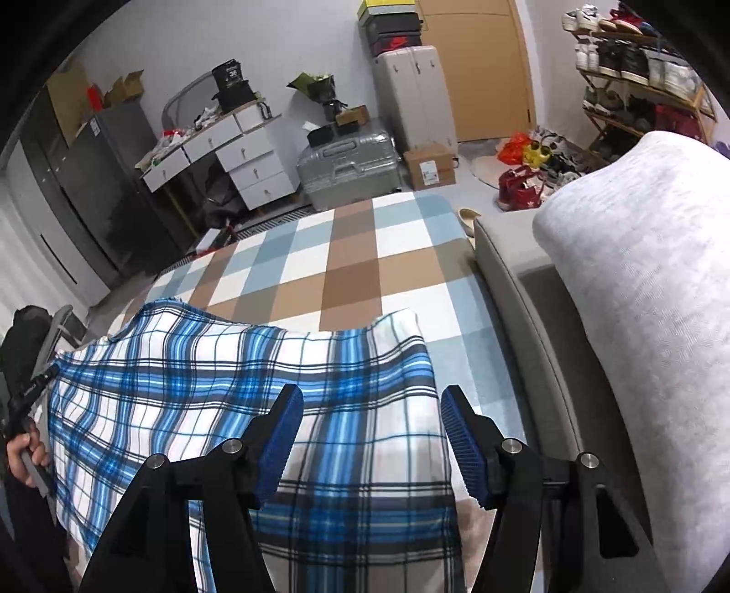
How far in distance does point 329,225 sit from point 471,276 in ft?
0.750

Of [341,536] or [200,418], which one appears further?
[200,418]

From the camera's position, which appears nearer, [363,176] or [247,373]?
[247,373]

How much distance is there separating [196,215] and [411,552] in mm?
2131

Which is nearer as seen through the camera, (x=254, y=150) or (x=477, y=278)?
(x=477, y=278)

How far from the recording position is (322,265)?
1.074 ft

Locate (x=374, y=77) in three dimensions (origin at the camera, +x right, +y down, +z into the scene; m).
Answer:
(0.007, -1.350, 1.183)

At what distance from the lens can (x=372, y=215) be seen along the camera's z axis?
0.375 m

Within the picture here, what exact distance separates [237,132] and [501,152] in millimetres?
1444

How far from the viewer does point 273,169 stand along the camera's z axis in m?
1.310

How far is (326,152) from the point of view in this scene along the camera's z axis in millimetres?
1094

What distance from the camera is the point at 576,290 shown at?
0.365 ft

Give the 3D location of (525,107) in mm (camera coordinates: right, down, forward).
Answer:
(956, -1297, 1213)

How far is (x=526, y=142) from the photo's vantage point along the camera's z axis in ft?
3.879

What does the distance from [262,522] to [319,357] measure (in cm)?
12.8

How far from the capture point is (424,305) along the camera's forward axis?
0.244 metres

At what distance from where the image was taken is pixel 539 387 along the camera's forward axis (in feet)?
0.449
